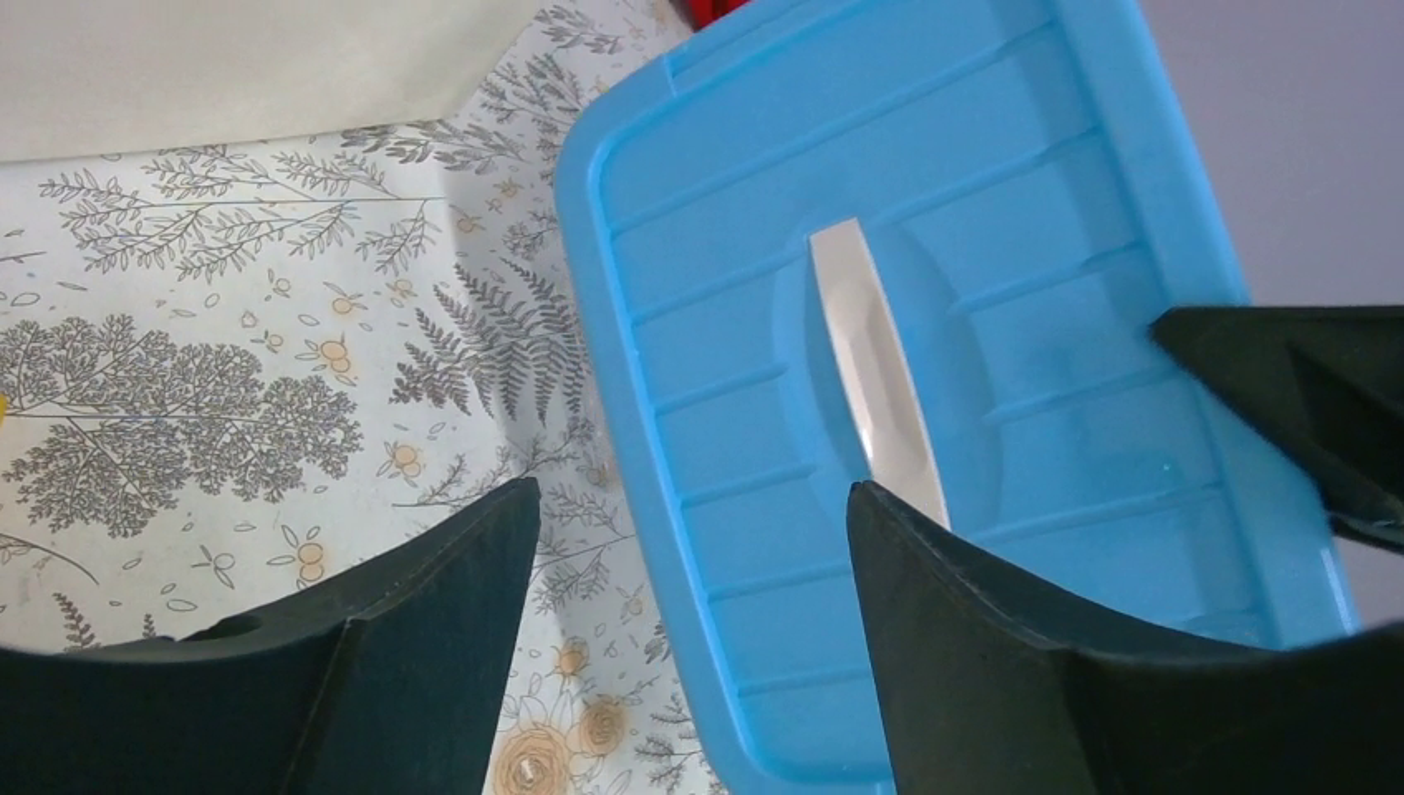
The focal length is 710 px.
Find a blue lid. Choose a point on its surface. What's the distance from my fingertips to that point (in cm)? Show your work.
Where the fingertips would meet: at (695, 495), depth ≈ 14.9 cm
Blue lid: at (967, 123), depth ≈ 25.9 cm
Ahead = object depth − fingertip depth = 25.9 − 14.9 = 11.0 cm
Right of the fingertips ≈ 9.8 cm
Down from the fingertips ≈ -12.2 cm
Distance = √(ahead² + right² + down²) = √(11.0² + 9.8² + (-12.2)²) = 19.1 cm
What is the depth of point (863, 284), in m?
0.271
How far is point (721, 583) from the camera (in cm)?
29.9
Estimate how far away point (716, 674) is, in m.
0.294
